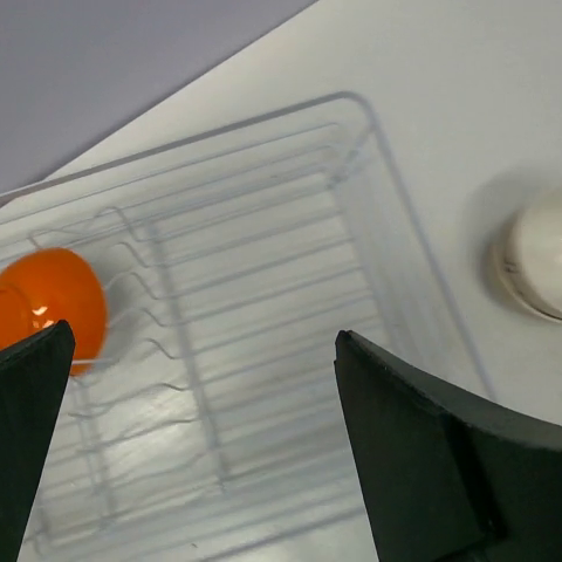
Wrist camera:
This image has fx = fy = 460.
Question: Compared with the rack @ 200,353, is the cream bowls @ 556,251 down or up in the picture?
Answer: up

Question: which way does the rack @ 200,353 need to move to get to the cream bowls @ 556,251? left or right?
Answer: right

